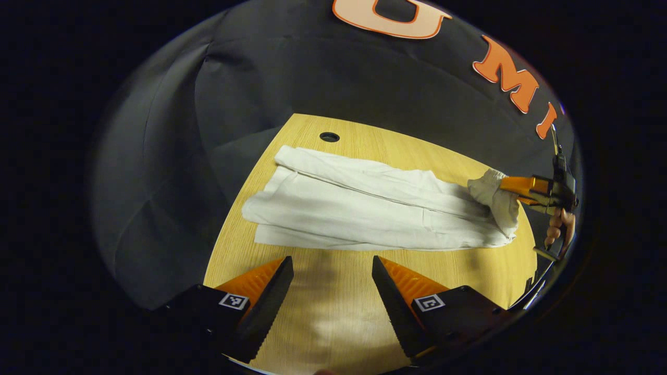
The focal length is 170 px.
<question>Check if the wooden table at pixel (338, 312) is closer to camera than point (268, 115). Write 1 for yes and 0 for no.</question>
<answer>1</answer>
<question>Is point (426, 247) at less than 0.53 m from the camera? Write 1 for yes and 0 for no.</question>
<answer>1</answer>
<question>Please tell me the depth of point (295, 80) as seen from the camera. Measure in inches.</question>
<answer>roughly 16.5 in</answer>
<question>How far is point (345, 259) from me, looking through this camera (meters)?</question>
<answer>roughly 0.237 m</answer>
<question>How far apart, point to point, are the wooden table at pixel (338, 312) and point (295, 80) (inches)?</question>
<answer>roughly 25.8 in</answer>
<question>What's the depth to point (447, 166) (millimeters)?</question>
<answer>roughly 493 mm</answer>
